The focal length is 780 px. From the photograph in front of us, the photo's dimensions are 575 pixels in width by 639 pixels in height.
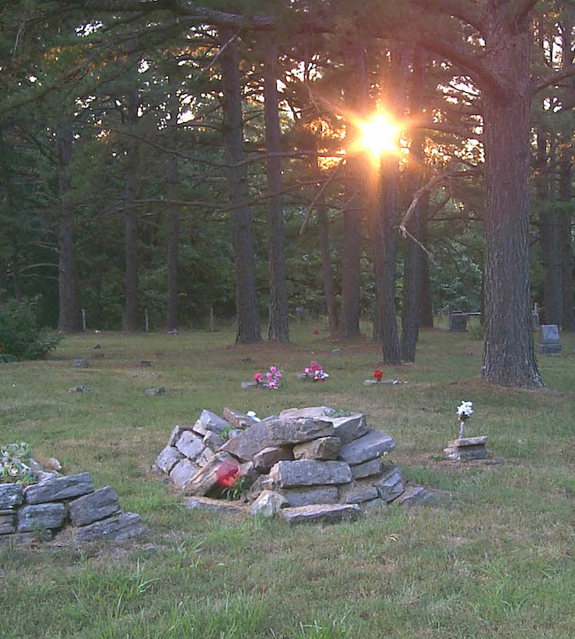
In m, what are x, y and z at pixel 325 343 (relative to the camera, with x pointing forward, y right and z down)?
(21.78, 1.07, 0.68)

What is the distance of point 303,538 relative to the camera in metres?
4.77

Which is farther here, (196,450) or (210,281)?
(210,281)

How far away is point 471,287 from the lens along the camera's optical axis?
42250 mm

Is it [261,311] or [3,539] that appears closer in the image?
[3,539]

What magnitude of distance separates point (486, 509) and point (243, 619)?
2598 mm

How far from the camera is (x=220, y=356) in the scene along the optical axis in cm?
1831

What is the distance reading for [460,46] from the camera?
11.2 metres

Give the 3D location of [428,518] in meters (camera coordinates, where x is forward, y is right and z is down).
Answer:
(5.23, 0.94, 1.33)

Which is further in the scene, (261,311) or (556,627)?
(261,311)

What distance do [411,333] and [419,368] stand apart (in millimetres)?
1313

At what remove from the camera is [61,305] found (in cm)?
2947

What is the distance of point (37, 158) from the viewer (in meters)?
30.1

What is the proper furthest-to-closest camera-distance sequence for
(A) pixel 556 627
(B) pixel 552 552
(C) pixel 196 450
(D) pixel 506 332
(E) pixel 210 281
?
(E) pixel 210 281, (D) pixel 506 332, (C) pixel 196 450, (B) pixel 552 552, (A) pixel 556 627

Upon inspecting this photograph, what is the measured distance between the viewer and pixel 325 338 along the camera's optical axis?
75.9 ft

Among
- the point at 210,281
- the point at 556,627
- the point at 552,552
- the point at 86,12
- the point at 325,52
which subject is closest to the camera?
the point at 556,627

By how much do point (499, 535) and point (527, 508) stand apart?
2.51 ft

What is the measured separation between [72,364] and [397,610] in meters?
13.9

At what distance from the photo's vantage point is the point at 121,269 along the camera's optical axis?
38156mm

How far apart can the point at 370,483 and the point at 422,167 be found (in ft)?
38.9

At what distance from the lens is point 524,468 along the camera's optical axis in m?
6.95

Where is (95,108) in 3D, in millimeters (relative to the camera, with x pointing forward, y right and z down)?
(27609, -6773, -7462)

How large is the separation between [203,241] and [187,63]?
663 inches
